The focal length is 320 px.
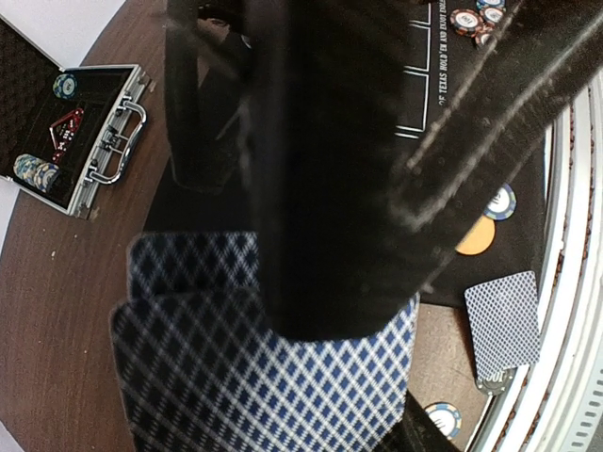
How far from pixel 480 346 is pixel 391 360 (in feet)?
0.67

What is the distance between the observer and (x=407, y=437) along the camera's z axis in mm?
62

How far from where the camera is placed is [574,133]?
0.25 meters

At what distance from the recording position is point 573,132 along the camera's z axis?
9.78 inches

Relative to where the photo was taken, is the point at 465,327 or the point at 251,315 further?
the point at 465,327

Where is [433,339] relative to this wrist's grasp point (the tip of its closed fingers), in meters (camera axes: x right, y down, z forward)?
(0.102, 0.035, 0.147)

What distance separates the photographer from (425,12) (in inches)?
11.81

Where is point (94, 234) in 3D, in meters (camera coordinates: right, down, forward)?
(-0.259, -0.001, 0.320)

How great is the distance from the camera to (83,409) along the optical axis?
28.2cm

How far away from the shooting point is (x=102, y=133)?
307mm

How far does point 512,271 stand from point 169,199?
32.3 centimetres

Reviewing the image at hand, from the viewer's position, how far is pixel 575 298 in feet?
0.73

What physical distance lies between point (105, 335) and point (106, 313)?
0.03 metres

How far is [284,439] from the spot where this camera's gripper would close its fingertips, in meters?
0.04

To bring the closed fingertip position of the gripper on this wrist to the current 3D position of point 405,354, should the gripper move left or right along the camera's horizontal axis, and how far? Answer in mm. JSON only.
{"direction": "right", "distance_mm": 21}

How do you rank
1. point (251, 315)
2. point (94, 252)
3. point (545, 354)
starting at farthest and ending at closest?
point (94, 252) > point (545, 354) > point (251, 315)

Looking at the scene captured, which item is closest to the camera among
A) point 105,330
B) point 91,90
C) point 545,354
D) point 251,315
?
point 251,315

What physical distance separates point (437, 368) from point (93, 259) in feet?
1.25

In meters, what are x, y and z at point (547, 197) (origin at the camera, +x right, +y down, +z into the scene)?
(0.228, -0.036, 0.245)

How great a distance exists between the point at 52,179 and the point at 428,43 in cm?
48.4

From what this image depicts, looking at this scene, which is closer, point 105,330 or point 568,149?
point 568,149

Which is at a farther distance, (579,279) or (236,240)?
(579,279)

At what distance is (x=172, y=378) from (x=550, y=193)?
12.98 inches

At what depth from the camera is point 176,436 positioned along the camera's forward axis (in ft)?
0.14

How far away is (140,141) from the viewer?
13.08 inches

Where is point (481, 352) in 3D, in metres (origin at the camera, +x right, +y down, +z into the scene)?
(0.139, 0.095, 0.220)

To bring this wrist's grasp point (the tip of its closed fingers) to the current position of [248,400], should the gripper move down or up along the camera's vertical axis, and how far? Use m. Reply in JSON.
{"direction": "up", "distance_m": 0.023}
